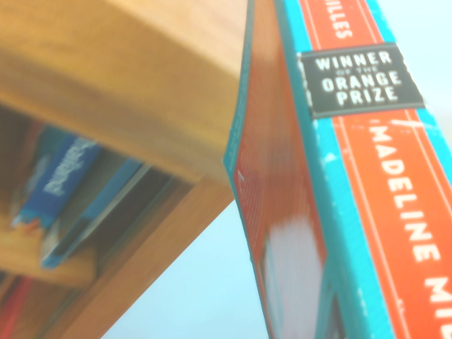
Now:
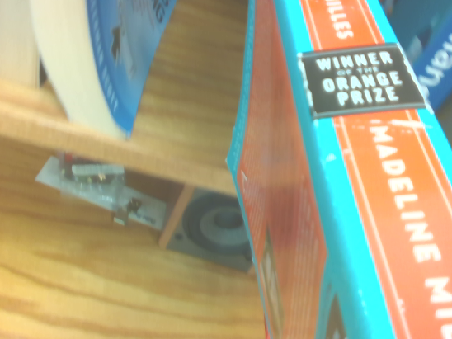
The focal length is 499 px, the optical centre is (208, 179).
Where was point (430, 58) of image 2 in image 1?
[54, 169]
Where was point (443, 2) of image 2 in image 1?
[59, 137]
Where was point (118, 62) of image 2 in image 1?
out of view
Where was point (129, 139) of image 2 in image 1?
out of view
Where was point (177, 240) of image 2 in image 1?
out of view
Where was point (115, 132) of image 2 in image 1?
out of view
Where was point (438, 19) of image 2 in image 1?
[56, 147]
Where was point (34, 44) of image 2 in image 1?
out of view
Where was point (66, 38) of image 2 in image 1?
out of view
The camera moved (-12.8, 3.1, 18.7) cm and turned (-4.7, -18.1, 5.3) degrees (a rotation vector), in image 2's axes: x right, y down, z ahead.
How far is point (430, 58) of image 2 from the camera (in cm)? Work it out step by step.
Same point in image 1: (54, 169)
Lens distortion: small
Without the rotation = (54, 169) rotated by (4.7, 18.1, -5.3) degrees = (214, 136)
Shift in x = 214 − 430 = -216 px
Pixels from centre = 214 − 208 = 6 px
Depth = (focal length × move right − pixels from centre × move ahead) / shift = (499 × (-12.8) − 6 × 18.7) / (-216) = (-6387.2 − 112.2) / (-216) = -6499.4 / (-216) = 30.1 cm
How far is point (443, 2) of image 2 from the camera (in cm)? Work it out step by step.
Same point in image 1: (59, 137)
Lens distortion: small
Without the rotation = (59, 137) rotated by (4.7, 18.1, -5.3) degrees = (215, 104)
Shift in x = 215 − 443 = -228 px
Pixels from centre = 215 − 208 = 7 px
Depth = (focal length × move right − pixels from centre × move ahead) / shift = (499 × (-12.8) − 7 × 18.7) / (-228) = (-6387.2 − 130.9) / (-228) = -6518.1 / (-228) = 28.6 cm
